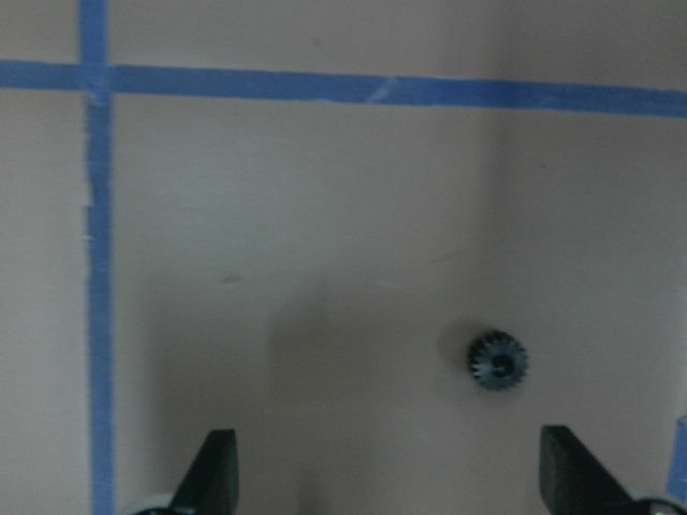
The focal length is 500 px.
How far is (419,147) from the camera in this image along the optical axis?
186 mm

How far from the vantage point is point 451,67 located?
18.1 cm

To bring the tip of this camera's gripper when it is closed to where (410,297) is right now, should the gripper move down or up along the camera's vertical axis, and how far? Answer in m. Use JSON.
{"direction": "up", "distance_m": 0.042}

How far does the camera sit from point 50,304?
193 millimetres

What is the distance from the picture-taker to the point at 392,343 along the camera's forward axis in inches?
7.83

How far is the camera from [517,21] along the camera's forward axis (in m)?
0.179

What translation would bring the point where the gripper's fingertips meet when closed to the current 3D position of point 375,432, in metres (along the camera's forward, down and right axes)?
(0.045, 0.014, -0.001)

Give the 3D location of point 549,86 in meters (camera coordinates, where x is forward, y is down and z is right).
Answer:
(0.183, -0.064, 0.074)

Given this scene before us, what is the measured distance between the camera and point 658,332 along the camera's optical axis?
0.200 metres

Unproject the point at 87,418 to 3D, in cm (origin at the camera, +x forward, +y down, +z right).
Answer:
(20.1, 6.5, -10.5)

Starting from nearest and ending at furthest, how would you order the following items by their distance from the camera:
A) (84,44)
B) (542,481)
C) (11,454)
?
(542,481), (84,44), (11,454)

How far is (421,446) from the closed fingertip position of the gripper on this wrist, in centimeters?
5.4

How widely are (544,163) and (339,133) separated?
7.8 centimetres

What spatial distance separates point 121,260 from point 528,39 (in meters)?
0.172

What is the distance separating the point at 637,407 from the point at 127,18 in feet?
0.815

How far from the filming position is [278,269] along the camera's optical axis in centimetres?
19.3

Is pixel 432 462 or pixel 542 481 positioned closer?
pixel 542 481

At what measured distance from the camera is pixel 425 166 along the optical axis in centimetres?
18.7

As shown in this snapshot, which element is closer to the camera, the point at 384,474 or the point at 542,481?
the point at 542,481

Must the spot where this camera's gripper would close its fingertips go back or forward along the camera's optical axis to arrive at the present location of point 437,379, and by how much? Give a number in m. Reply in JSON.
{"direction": "forward", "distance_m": 0.042}

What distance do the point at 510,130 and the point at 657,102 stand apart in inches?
2.19

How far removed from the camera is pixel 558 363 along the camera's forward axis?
202 millimetres

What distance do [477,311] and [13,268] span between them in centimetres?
18.0

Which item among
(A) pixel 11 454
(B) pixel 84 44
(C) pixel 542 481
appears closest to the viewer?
(C) pixel 542 481

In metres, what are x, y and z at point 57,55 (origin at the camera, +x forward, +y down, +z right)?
(0.177, -0.073, -0.103)
